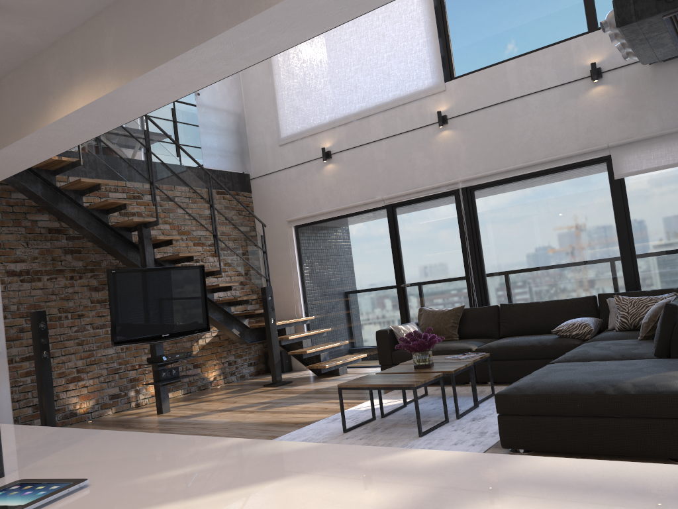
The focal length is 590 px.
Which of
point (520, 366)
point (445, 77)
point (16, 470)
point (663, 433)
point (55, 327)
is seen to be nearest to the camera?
point (16, 470)

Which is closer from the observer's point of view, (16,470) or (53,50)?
(16,470)

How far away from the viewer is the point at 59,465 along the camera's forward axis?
1305 mm

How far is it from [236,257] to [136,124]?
1866mm

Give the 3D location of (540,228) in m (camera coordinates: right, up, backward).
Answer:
(2.19, 0.37, -6.37)

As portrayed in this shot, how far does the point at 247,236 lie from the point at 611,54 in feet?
14.5

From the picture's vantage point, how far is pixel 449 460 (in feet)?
3.23

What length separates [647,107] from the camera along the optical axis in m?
5.66

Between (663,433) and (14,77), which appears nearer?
(663,433)

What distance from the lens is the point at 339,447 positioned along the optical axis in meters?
1.16

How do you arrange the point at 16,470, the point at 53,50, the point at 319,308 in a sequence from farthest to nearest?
the point at 319,308, the point at 53,50, the point at 16,470

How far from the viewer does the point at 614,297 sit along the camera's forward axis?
5220 millimetres

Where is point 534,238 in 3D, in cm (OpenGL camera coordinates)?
(214, 28, -641)

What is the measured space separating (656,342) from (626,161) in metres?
2.66

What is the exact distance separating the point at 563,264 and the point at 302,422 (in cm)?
331

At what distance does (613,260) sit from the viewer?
5.96 m

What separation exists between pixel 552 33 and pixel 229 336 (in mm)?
5144

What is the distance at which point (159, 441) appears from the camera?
1.42m

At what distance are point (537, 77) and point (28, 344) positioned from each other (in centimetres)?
594

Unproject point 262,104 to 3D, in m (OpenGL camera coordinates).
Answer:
(-1.12, 2.32, -8.58)

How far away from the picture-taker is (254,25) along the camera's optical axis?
2.58 m

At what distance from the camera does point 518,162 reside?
6.41 meters

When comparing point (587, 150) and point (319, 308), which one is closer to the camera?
point (587, 150)
